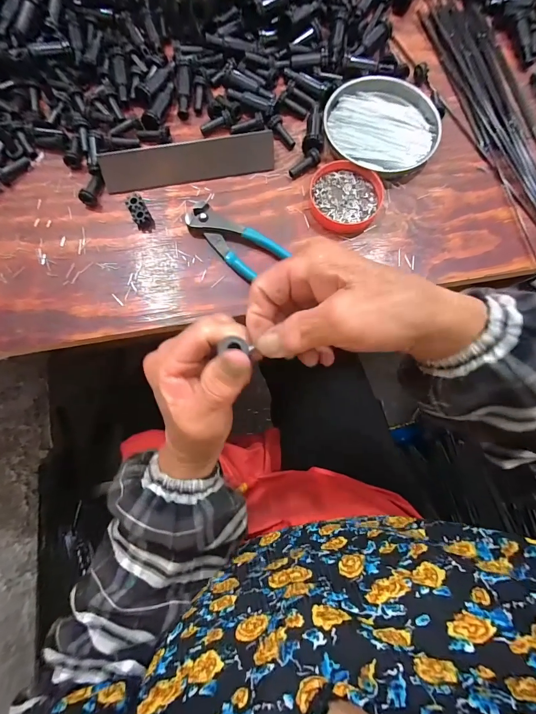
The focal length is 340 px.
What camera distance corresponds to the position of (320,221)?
37.6 centimetres

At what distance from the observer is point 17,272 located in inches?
14.01

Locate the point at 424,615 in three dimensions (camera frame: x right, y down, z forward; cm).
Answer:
(8.9, 14.7, 19.0)

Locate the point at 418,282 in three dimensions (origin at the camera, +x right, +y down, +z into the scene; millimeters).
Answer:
(84, -41, 186)

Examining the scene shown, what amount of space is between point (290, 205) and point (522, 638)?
1.291 feet

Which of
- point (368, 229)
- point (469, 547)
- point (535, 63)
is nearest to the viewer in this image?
point (469, 547)

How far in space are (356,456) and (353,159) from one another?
1.191 feet

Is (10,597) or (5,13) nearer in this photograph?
(5,13)

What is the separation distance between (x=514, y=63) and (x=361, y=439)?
52.8 cm

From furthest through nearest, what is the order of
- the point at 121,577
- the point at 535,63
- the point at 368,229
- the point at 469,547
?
the point at 535,63
the point at 368,229
the point at 121,577
the point at 469,547

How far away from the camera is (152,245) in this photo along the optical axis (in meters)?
0.366

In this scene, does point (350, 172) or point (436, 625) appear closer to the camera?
point (436, 625)

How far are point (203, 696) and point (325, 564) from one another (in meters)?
0.105

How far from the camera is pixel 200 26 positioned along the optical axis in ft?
1.350

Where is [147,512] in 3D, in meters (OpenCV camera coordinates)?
(-0.086, 0.110, 0.238)

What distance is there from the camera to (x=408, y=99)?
0.412 m

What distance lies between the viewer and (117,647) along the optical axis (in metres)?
0.228

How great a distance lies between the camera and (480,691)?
5.84 inches

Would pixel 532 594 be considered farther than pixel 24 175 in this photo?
No

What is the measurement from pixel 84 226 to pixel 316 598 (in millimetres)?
408

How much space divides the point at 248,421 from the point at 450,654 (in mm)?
669

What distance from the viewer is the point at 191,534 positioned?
241 mm

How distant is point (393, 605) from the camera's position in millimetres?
201
